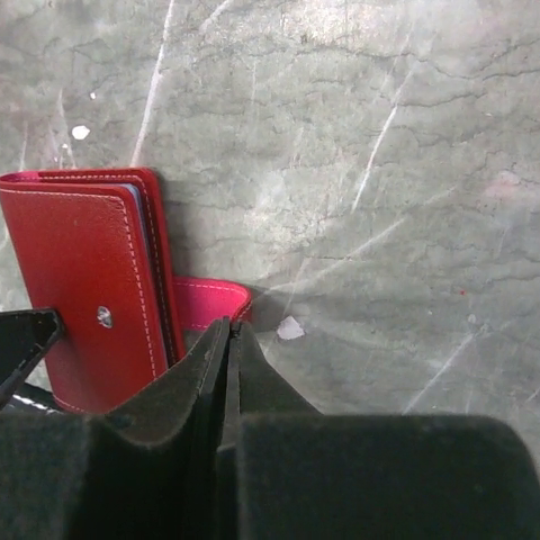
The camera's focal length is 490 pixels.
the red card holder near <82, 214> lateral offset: 5 centimeters left
